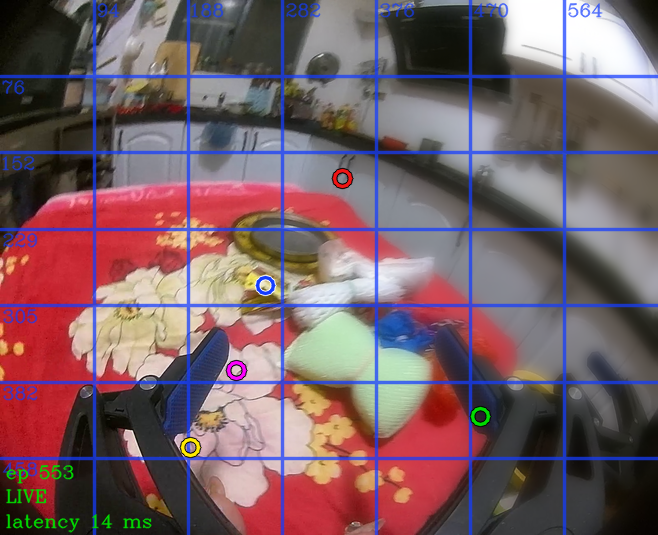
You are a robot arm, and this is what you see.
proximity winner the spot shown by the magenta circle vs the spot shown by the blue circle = spot shown by the magenta circle
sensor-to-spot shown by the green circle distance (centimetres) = 6.1
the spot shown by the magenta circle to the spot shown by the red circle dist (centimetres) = 129.0
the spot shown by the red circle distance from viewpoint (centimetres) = 135.4
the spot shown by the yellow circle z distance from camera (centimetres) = 12.8
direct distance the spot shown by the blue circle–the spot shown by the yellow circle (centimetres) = 18.5
